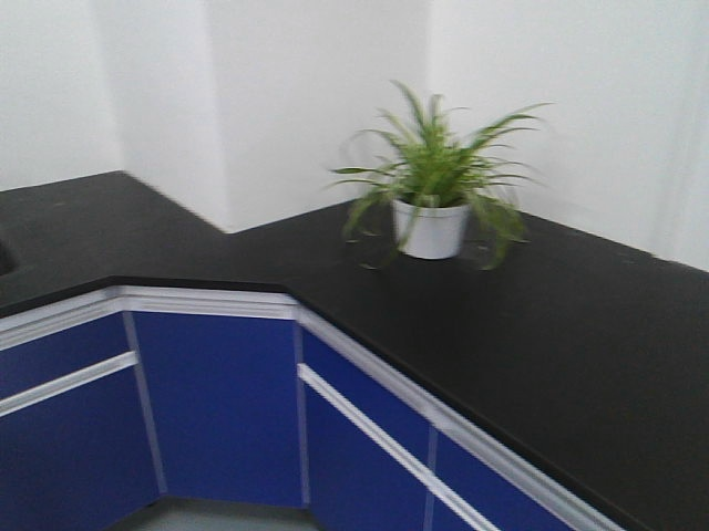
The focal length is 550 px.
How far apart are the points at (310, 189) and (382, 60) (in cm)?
39.6
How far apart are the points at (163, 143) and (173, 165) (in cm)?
7.8
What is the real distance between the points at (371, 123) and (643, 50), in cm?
66.4
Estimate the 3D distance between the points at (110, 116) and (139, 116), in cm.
14.0
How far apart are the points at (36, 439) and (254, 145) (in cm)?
80.8
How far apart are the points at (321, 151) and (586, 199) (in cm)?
68.1
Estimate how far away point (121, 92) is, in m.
1.706
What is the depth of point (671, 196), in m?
1.178
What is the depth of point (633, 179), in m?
1.250
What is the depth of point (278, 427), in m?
1.333
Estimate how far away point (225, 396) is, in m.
1.308
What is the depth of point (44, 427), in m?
1.185
